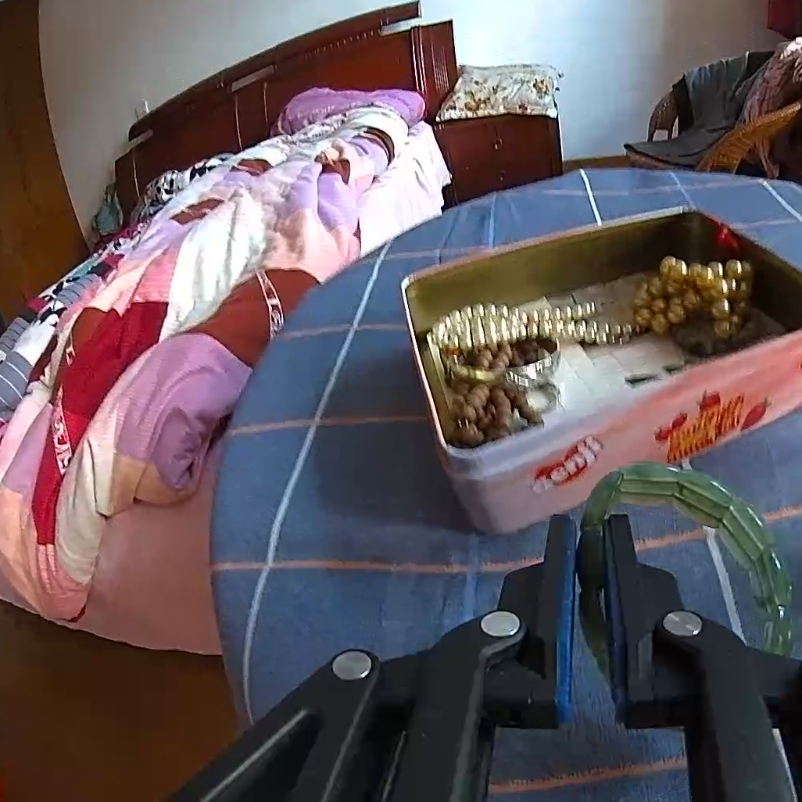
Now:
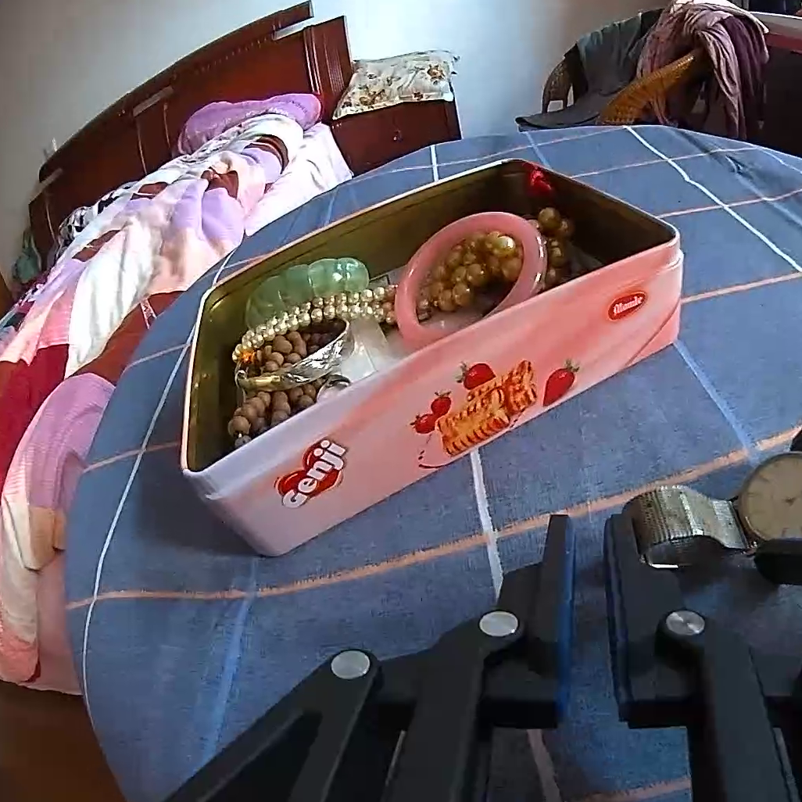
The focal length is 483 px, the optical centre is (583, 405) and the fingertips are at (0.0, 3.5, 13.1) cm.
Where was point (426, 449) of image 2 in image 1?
[654, 454]
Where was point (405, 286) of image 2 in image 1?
[605, 313]
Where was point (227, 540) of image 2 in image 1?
[443, 516]
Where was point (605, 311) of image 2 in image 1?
[798, 363]
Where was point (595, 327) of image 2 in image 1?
[789, 375]
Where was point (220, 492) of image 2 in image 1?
[482, 473]
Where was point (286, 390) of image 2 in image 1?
[505, 389]
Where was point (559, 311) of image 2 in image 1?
[773, 360]
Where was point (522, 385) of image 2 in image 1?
[733, 413]
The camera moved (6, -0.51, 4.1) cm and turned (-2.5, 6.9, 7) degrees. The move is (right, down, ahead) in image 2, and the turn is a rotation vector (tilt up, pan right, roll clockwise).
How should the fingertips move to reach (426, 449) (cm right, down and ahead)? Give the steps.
Match in image 1: (654, 454)
Lens distortion: small
Without the rotation = (654, 454) rotated by (2.5, -6.9, -7) degrees = (599, 427)
Shift in x = 599 - 426 = 173 px
Pixels from centre = 599 - 583 = 16 px
Depth = (focal length * move right - pixels from centre * move ahead) / shift = (483 * 6 - 16 * 4.1) / 173 = (2898 - 65.6) / 173 = 2832.4 / 173 = 16.4 cm
Right of the camera: about -5.6 cm
Down from the camera: about 1.6 cm
From the fingertips = (right, down, depth) - fingertips = (-5.6, 1.6, 16.4) - (0.0, 3.5, 13.1) = (-5.6, -1.9, 3.3) cm
Between the fingers? no
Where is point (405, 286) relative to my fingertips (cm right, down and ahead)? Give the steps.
Match in image 1: (605, 313)
Lens distortion: too large to triangulate
Depth: about 21.8 cm
Right of the camera: about -8.7 cm
Down from the camera: about -5.8 cm
From the fingertips = (right, down, depth) - fingertips = (-8.7, -5.8, 21.8) - (0.0, 3.5, 13.1) = (-8.7, -9.3, 8.7) cm
Between the fingers? no
